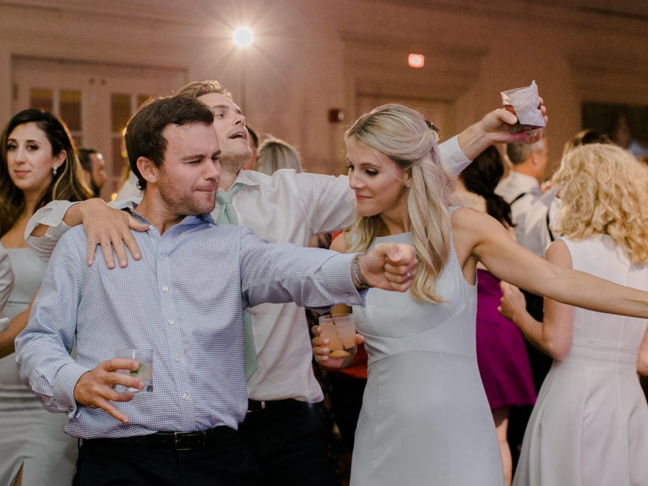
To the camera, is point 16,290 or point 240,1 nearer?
point 16,290

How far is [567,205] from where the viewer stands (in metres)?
2.66

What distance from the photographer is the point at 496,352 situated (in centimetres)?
347

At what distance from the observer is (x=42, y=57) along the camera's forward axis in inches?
231

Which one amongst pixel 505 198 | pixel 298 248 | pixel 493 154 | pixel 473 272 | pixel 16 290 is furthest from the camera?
pixel 505 198

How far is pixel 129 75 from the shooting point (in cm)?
627

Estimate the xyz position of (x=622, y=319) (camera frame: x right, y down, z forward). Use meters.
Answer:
(0.96, 0.25, 2.56)

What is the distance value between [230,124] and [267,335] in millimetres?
660

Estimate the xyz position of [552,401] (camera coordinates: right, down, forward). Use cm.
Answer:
(74, 51, 260)

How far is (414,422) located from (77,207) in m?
1.06

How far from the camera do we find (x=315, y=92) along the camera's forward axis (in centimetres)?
700

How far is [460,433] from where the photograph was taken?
2044 mm

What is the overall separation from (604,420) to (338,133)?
4888mm

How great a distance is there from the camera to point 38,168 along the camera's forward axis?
2891mm

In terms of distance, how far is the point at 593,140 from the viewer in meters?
4.10

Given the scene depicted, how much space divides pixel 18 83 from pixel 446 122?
403 cm

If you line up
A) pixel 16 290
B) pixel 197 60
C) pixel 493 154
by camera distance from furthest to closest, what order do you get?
pixel 197 60 → pixel 493 154 → pixel 16 290

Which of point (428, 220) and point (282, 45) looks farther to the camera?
point (282, 45)

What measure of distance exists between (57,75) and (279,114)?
184 cm

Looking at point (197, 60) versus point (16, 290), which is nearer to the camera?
point (16, 290)

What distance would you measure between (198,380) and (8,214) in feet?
4.83

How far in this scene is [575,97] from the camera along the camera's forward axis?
330 inches

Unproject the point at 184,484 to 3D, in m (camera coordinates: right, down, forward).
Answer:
(-0.31, 0.54, 1.79)
